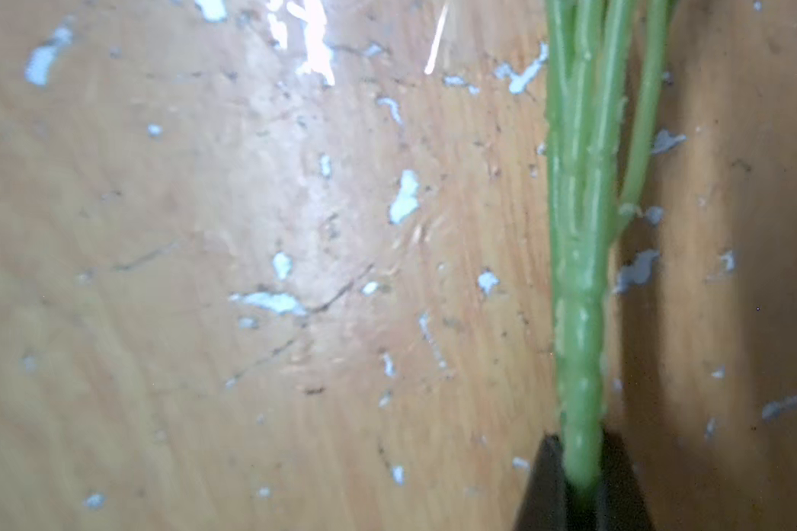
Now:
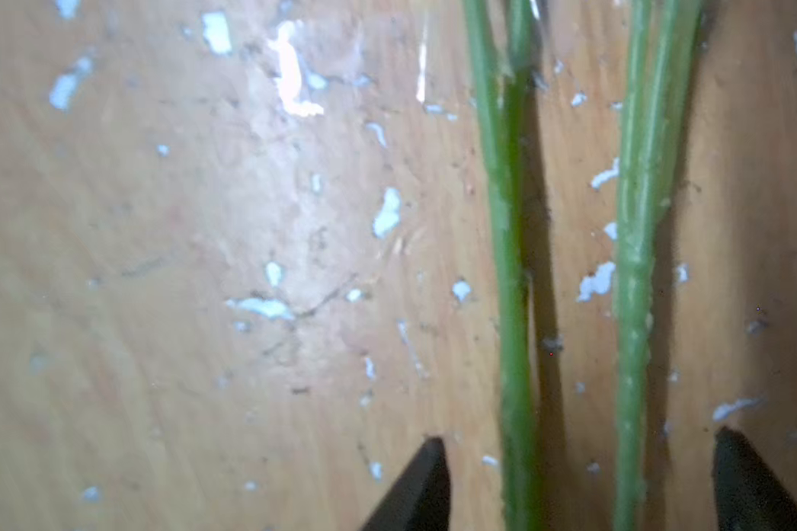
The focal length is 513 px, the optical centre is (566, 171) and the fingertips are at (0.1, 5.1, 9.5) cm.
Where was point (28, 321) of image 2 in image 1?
[16, 319]
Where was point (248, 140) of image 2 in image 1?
[249, 118]
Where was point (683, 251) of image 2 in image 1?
[731, 236]
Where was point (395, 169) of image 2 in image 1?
[411, 149]
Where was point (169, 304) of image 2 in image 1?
[169, 299]
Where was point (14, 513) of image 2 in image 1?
[14, 522]
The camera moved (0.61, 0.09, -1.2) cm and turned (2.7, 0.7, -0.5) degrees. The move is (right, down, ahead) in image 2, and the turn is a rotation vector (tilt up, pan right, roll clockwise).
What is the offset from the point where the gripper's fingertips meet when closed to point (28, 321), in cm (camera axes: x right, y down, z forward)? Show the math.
Same point in image 1: (16, 319)
Lens distortion: small
Corrected for the turn = (16, 319) rotated by (-2.7, -0.7, 0.5) degrees = (-7, 343)
Parallax in x = -7 - 28 = -35 px
Pixels from centre = -7 - 566 = -573 px
Depth = (focal length × move right - pixels from centre × move ahead) / parallax = (513 × 0.61 - (-573) × (-1.2)) / (-35) = (312.93 - 687.6) / (-35) = -374.67 / (-35) = 10.7 cm
Right of the camera ≈ -11.3 cm
Down from the camera ≈ 2.9 cm
Offset = (right, down, depth) - fingertips = (-11.3, 2.9, 10.7) - (0.1, 5.1, 9.5) = (-11.4, -2.2, 1.2) cm
Between the fingers? no
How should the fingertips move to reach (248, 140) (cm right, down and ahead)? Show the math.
Same point in image 1: (249, 118)
Lens distortion: small
Corrected for the turn = (249, 118) rotated by (-2.7, -0.7, 0.5) degrees = (242, 139)
Parallax in x = 242 - 248 = -6 px, too small to triangulate
Depth by eye ≈ 11.2 cm
Right of the camera = (x - centre x) × depth / focal length = (248 - 566) × 11.2 / 513 = -6.9 cm
Down from the camera = (y - centre y) × depth / focal length = (140 - 171) × 11.2 / 513 = -0.7 cm
Offset = (right, down, depth) - fingertips = (-6.9, -0.7, 11.2) - (0.1, 5.1, 9.5) = (-7.0, -5.8, 1.7) cm
Between the fingers? no
